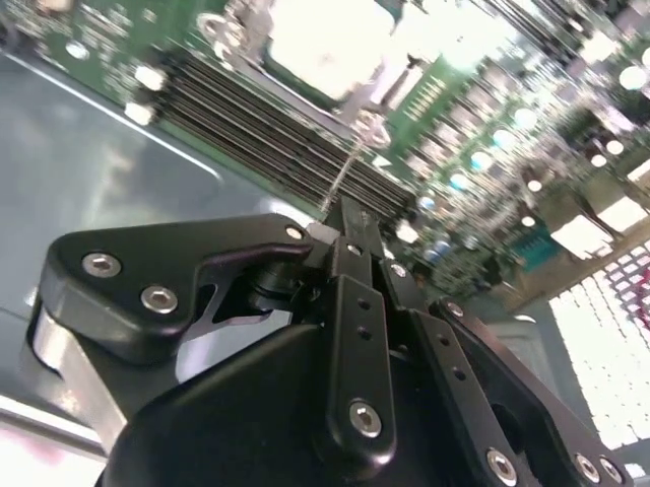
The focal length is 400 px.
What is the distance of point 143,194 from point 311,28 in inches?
4.19

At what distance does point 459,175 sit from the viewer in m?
0.209

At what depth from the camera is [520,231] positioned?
0.754 ft

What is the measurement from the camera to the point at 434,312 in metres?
0.120

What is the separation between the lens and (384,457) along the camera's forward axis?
0.060 metres

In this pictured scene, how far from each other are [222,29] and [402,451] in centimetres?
17.9

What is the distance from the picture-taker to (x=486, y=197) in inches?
8.61

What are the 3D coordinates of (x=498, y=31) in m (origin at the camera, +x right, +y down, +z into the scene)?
(0.073, -0.087, 0.167)

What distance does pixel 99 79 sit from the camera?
204 mm

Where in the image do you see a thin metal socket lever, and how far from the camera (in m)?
(338, 179), 0.221 m

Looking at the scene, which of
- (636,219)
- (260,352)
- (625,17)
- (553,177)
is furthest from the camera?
(553,177)

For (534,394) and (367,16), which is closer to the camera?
(534,394)

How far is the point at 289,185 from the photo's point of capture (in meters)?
0.229

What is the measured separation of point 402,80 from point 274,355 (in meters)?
0.147

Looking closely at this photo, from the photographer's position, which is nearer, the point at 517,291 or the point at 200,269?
the point at 200,269

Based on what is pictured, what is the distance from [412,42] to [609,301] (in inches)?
5.75

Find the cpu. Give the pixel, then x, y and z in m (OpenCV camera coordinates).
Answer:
(323,42), at (0.000, -0.085, 0.171)

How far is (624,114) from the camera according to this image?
0.180m

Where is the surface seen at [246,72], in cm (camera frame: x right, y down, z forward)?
(-3.6, -7.9, 18.9)
